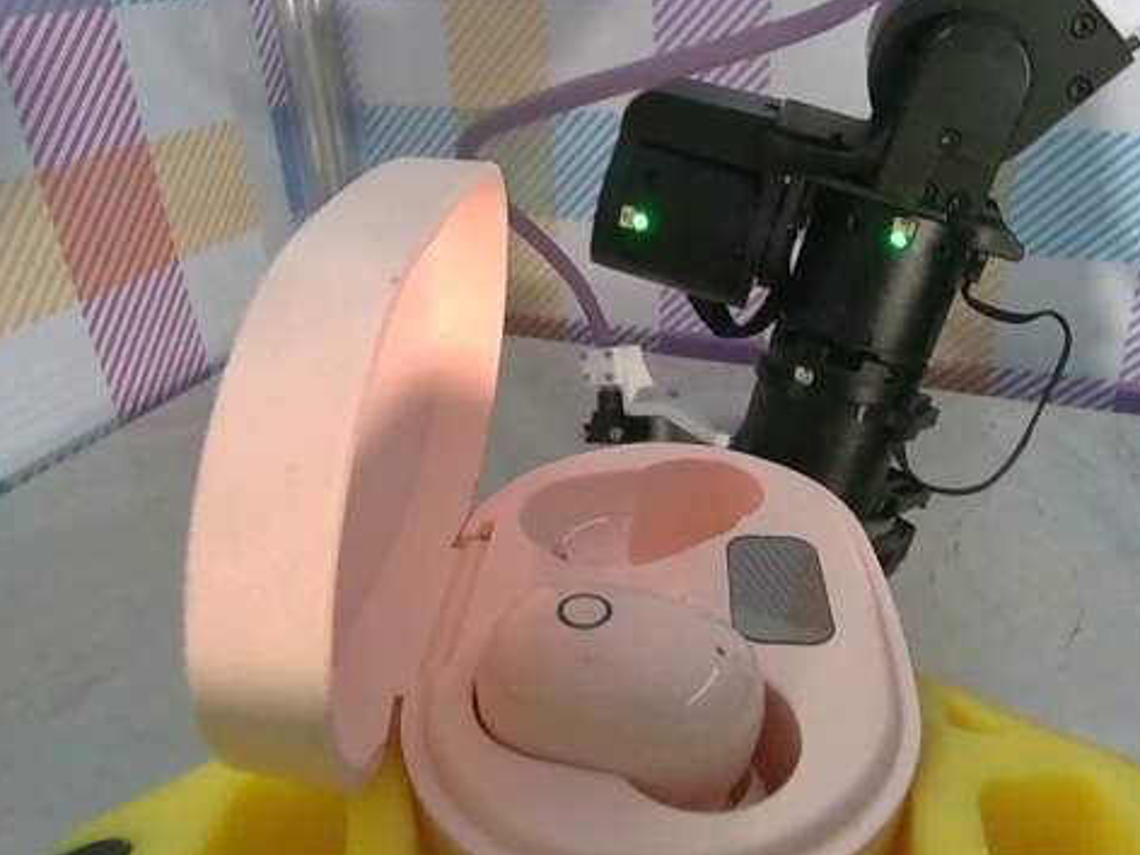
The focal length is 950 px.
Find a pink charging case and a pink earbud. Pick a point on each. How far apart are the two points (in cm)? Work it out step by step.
Pink charging case: at (351, 402), depth ≈ 5.0 cm
Pink earbud: at (614, 679), depth ≈ 6.5 cm
Offset in the image plane ≈ 2.3 cm
Depth offset = 6.5 - 5.0 = 1.5 cm
Distance = √(offset in the image plane² + depth offset²) = √(2.3² + 1.5²) = 2.7 cm
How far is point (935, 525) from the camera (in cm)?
50.3
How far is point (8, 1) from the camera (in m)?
0.56
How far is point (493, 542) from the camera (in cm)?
8.8
